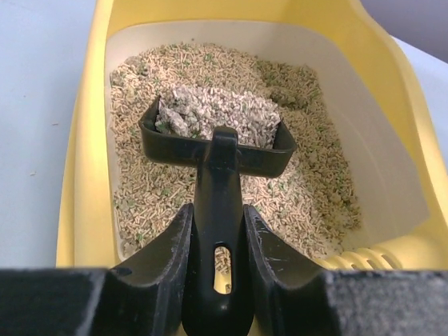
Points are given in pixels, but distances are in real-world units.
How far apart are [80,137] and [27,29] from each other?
36.9cm

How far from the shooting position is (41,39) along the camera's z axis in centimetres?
43.3

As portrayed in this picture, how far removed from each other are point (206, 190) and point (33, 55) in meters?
0.40

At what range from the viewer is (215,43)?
378mm

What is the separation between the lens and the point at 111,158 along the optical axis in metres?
0.31

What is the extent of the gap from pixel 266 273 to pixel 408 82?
0.736 ft

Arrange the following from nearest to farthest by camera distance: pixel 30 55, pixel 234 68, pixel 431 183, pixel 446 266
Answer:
pixel 446 266 < pixel 431 183 < pixel 234 68 < pixel 30 55

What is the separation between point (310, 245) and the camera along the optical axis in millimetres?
288

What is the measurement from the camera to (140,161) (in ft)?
1.04

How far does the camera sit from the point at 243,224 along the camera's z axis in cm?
12.0

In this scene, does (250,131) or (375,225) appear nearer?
(250,131)

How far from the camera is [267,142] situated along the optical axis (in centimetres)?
24.3

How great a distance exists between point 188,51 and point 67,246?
264 millimetres

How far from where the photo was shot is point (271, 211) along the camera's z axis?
0.929ft

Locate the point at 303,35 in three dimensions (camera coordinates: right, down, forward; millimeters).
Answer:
(95, -158, 370)

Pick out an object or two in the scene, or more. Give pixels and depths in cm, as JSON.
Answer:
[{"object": "black slotted scoop", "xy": [217, 143], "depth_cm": 15.1}]

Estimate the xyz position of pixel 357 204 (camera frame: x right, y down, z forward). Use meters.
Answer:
(0.137, 0.037, 0.319)

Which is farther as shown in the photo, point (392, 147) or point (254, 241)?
point (392, 147)
